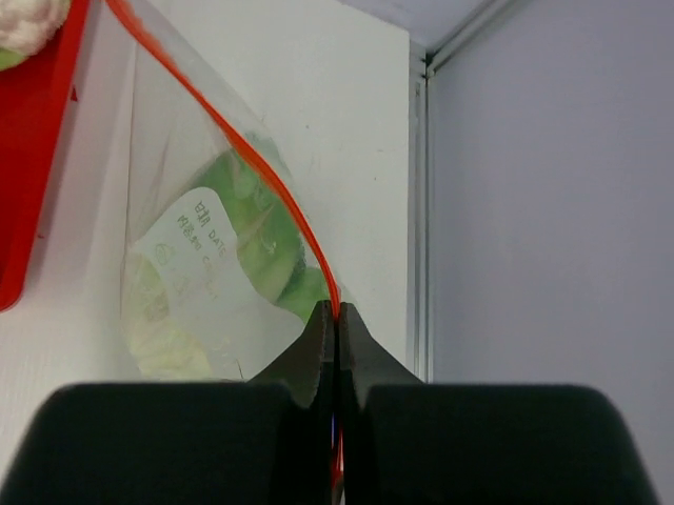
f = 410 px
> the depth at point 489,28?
The z-distance from the camera to point 489,28 is 59.1 cm.
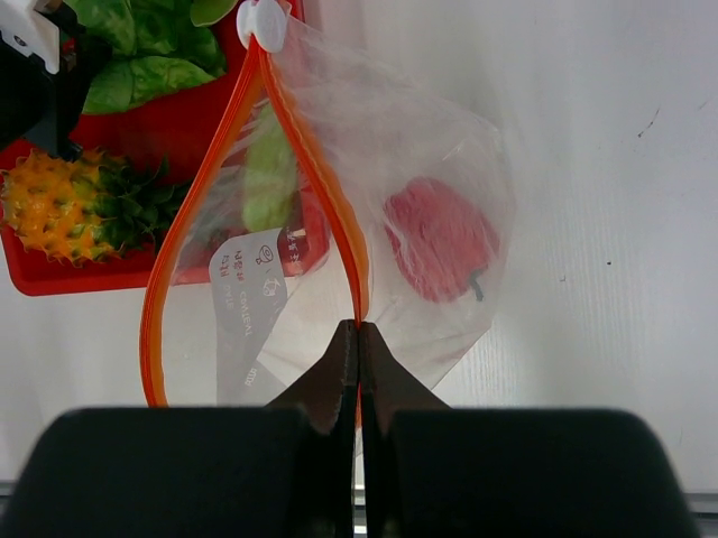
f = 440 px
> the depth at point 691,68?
The z-distance from the camera to point 691,68 is 31.4 cm.
